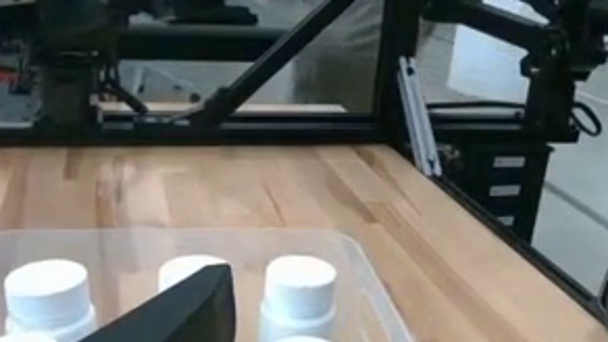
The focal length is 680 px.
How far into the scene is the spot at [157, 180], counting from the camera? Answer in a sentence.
It's 68.3 centimetres away.
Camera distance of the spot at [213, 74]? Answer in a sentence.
The spot at [213, 74] sits about 97.0 centimetres away.
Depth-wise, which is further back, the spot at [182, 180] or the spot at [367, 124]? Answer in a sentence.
My answer is the spot at [367, 124].
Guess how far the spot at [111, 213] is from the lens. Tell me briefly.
Looks like 60.3 centimetres.
